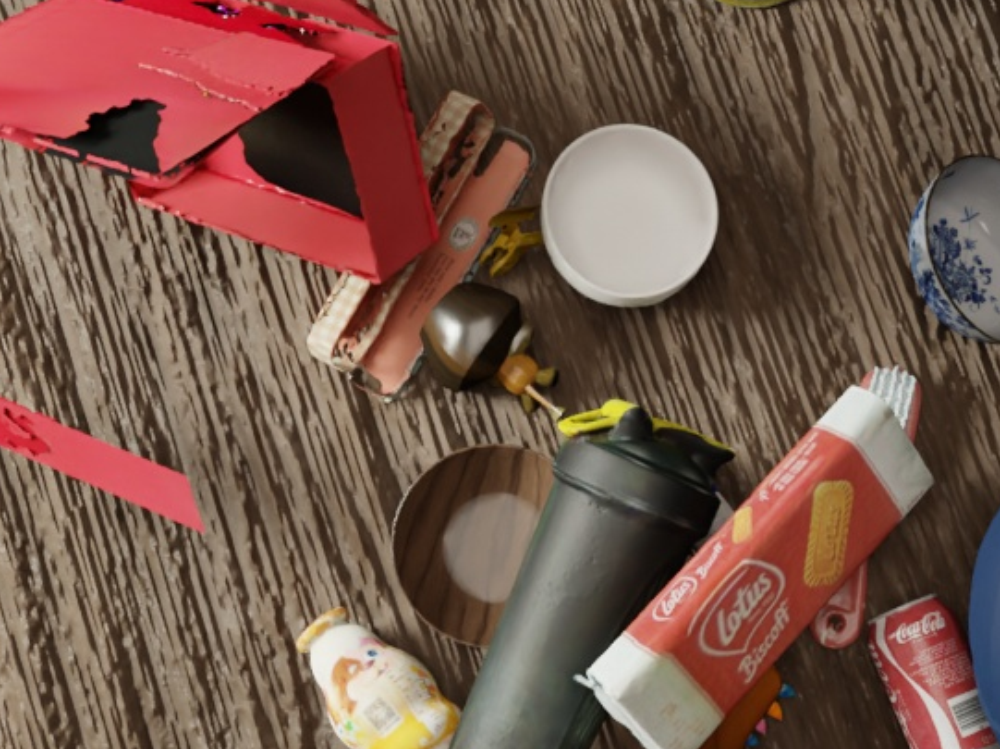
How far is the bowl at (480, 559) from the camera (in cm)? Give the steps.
Edges: (517, 445), (442, 635)
Actual span ~ 12.0 cm
Span in the image = sqrt((517 - 442)**2 + (635 - 445)**2) = 204 px
Focal length ~ 1700 px
Distance from the camera = focal length * actual span / span in the image = 1700 * 12.0 / 204 = 100.0 cm
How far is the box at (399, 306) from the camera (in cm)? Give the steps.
Edges: (491, 111), (340, 373)
Actual span ~ 18.2 cm
Span in the image = sqrt((491 - 340)**2 + (373 - 111)**2) = 302 px
Distance from the camera = focal length * actual span / span in the image = 1700 * 18.2 / 302 = 102.5 cm
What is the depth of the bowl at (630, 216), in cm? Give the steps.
Edges: (629, 123), (629, 308)
Actual span ~ 11.0 cm
Span in the image = 308 - 123 = 185 px
Distance from the camera = focal length * actual span / span in the image = 1700 * 11.0 / 185 = 101.1 cm
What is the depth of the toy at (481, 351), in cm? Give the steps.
Edges: (421, 333), (554, 373)
Actual span ~ 8.3 cm
Span in the image = sqrt((554 - 421)**2 + (373 - 333)**2) = 139 px
Distance from the camera = focal length * actual span / span in the image = 1700 * 8.3 / 139 = 101.5 cm
